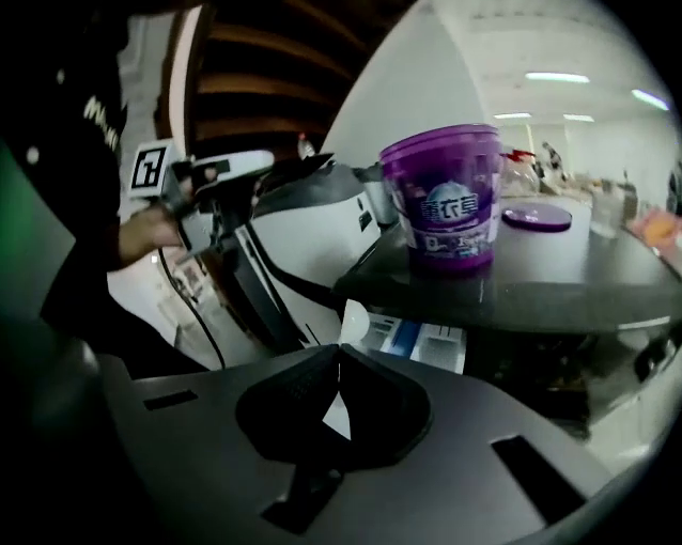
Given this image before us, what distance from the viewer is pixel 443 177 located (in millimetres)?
133

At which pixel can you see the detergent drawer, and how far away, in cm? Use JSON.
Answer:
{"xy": [428, 342], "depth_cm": 18.3}

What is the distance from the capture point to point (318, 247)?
0.474 m

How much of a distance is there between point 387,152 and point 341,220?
31.2 centimetres

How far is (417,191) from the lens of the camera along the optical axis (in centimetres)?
16.0

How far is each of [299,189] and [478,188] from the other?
42.7 cm

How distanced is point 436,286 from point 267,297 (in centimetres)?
62.7

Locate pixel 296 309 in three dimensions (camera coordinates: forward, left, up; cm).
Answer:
(60.0, 16.9, -14.1)

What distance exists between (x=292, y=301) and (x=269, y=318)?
0.260 metres

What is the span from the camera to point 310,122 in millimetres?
1127

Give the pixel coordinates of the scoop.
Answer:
[355,317]

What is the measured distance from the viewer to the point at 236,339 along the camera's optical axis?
5.052 feet

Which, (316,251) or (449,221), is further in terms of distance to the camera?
(316,251)

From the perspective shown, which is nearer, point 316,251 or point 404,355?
point 404,355

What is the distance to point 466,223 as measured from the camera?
5.92 inches

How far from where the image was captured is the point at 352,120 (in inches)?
44.12

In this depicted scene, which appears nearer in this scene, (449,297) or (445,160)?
(445,160)

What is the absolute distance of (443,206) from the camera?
15.2 cm

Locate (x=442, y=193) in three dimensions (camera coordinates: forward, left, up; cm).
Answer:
(14.4, -10.6, 8.2)
